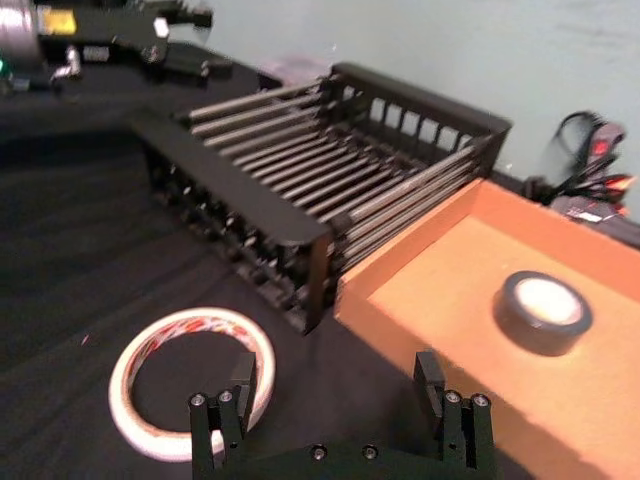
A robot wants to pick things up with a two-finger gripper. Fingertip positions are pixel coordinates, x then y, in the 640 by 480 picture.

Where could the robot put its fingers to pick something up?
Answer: [[483, 290], [593, 353]]

